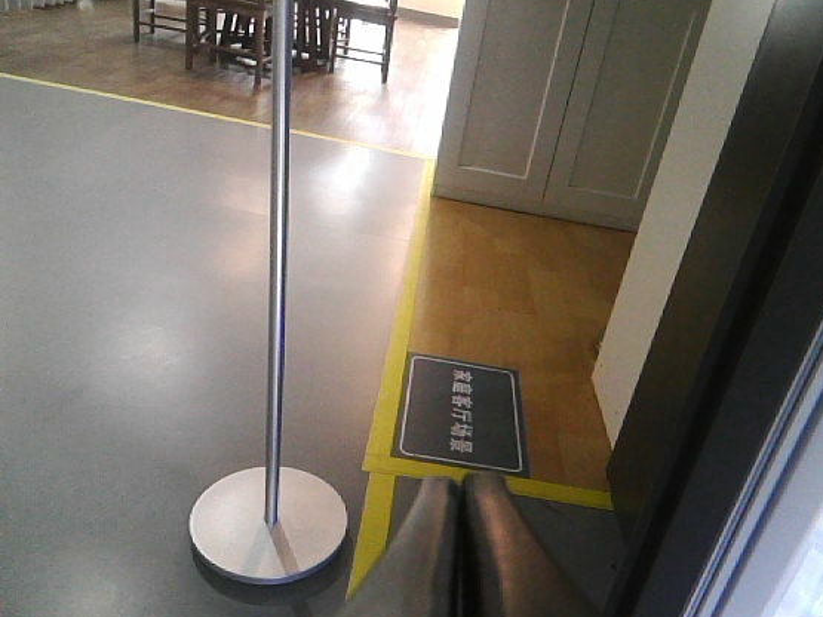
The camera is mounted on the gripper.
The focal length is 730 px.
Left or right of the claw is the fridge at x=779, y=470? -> Going by the photo, right.
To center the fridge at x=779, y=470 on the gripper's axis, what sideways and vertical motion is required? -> The gripper should go 0.215 m right and 0.195 m down.
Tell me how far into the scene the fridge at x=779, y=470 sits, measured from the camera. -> About 0.479 m from the camera.
